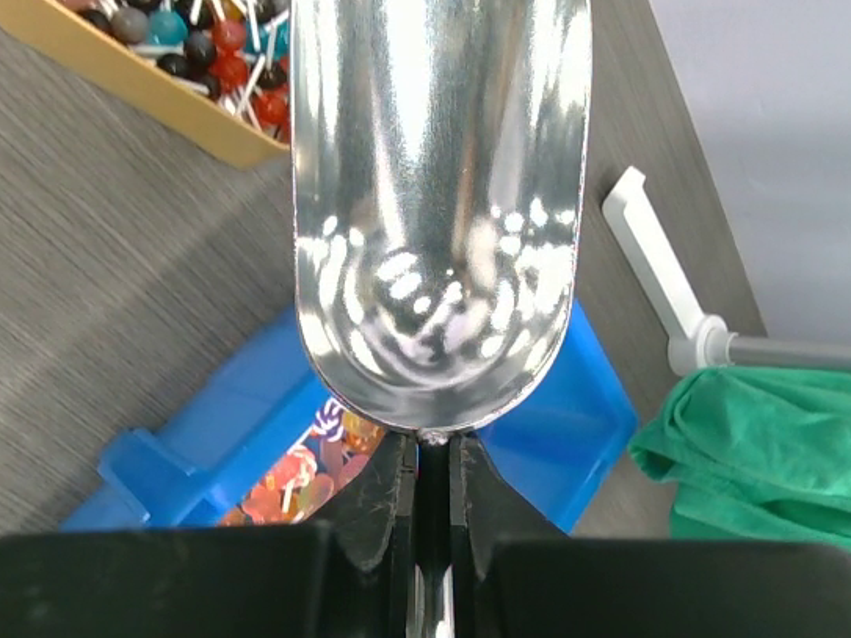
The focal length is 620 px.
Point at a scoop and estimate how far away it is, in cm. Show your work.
Pixel: (441, 104)
Edges: (295, 217), (580, 217)
Size in the image = 580 - 295 = 285 px
Real size ~ 5.7 cm
Distance from the camera = focal length * real size / size in the image = 620 * 5.7 / 285 = 12.4 cm
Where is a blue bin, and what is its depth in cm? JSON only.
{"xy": [181, 475], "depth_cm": 19.1}
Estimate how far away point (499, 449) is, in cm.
35.4
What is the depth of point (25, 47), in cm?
23.1
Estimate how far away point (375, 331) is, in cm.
12.2
